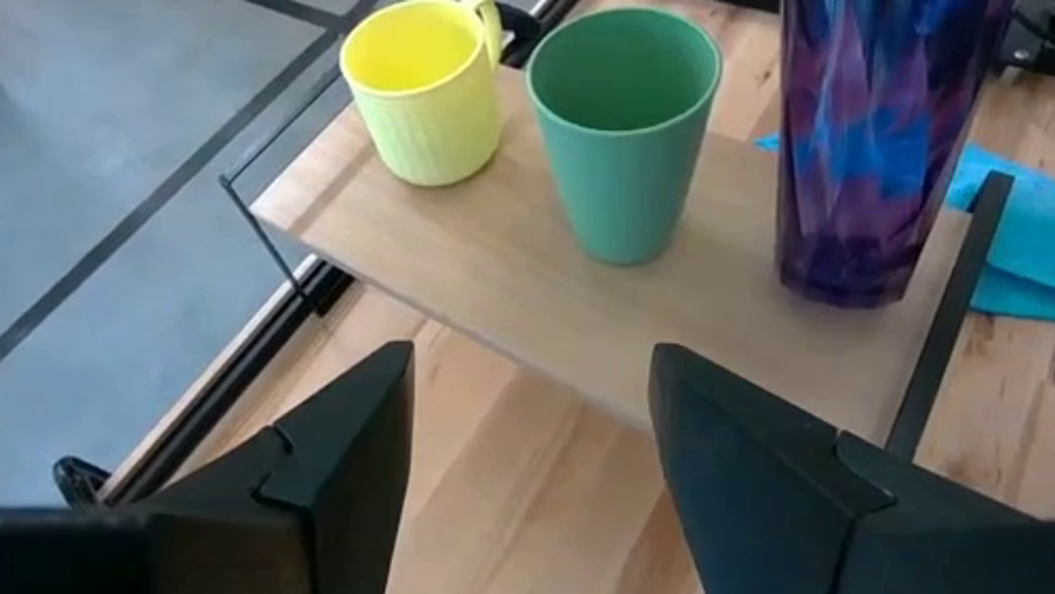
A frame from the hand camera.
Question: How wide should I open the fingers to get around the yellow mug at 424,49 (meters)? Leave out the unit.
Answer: 0.081

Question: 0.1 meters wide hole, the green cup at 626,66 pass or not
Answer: Yes

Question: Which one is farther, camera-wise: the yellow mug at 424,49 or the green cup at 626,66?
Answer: yellow mug

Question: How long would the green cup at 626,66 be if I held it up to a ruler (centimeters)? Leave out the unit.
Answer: 12.2

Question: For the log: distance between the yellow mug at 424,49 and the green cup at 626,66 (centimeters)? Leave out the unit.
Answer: 14.5

